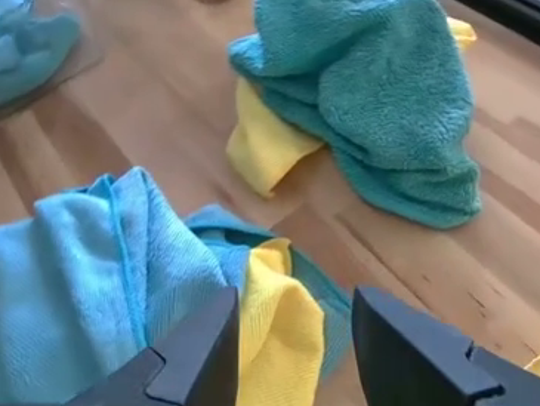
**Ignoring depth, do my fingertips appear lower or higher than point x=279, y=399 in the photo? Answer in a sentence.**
In the photo, the fingertips appear higher than point x=279, y=399.

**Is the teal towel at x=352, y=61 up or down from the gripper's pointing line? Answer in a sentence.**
In the gripper's own frame, pointing straight at the teal towel at x=352, y=61 requires the gripper to move up.

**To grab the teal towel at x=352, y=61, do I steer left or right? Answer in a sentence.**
For the teal towel at x=352, y=61, it's right.

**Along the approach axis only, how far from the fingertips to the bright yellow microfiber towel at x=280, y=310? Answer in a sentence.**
It's 131 millimetres.

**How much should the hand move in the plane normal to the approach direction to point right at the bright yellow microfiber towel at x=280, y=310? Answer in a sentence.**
It's 1 millimetre to the right and 80 millimetres down.

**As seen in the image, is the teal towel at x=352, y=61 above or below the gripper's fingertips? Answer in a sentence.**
In the image, the teal towel at x=352, y=61 is above the gripper's fingertips.

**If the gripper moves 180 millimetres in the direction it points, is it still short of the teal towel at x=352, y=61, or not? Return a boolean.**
True

